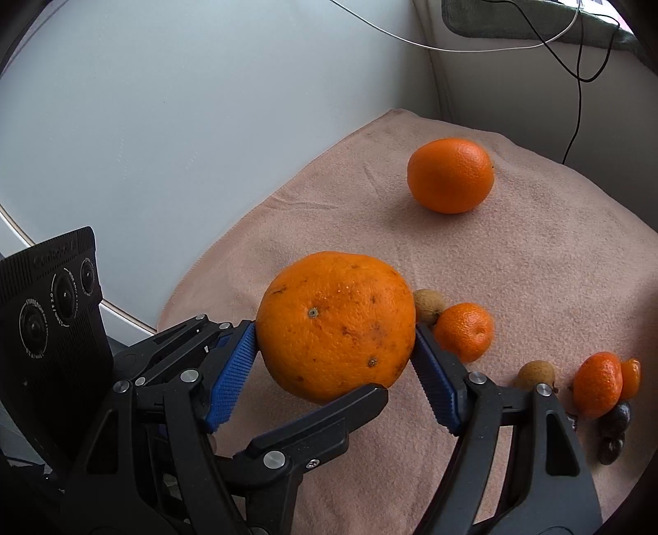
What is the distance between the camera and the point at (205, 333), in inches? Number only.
4.9
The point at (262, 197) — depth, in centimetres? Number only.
29.5
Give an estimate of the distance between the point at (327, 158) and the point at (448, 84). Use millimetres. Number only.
290
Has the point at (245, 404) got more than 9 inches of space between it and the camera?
No
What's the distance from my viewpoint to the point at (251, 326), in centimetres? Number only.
10.8
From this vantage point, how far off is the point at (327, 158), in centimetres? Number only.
30.6
